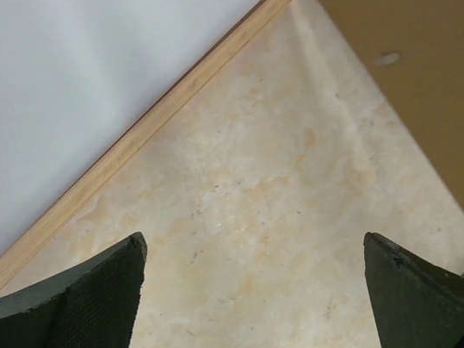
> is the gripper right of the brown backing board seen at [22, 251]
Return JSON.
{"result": true}
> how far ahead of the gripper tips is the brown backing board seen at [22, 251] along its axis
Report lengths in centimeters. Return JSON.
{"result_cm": 5.7}
